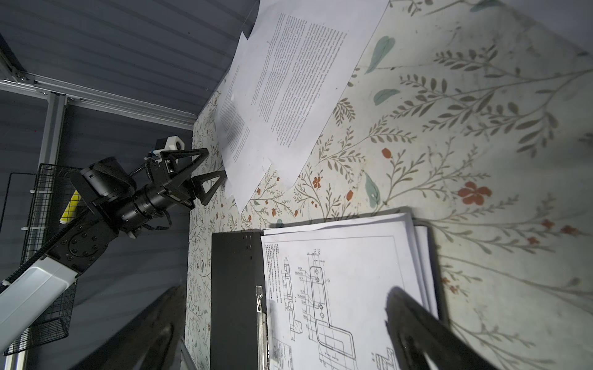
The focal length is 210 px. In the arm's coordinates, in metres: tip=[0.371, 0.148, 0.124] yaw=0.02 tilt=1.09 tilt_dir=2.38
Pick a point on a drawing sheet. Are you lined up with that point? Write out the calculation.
Drawing sheet: at (332, 270)
Where the gripper would land, going straight down: (397, 269)
Error right in the picture ≈ -0.065 m
Error up in the picture ≈ -0.011 m
Picture right, in the arm's axes = (cos(yaw), sin(yaw)) = (cos(0.02), sin(0.02)) = (1.000, 0.020)
Picture up, in the arm's axes = (-sin(yaw), cos(yaw)) = (-0.020, 1.000)
Move = error right * picture right + error up * picture up = -0.065 * (1.000, 0.020) + (-0.011) * (-0.020, 1.000) = (-0.065, -0.012) m
New position = tip + move = (0.371, 0.148) + (-0.065, -0.012) = (0.306, 0.136) m
Distance to move = sqrt((-0.065)^2 + (-0.012)^2) = 0.066 m
Lined up (within 0.02 m)? 0.066 >= 0.02, so no
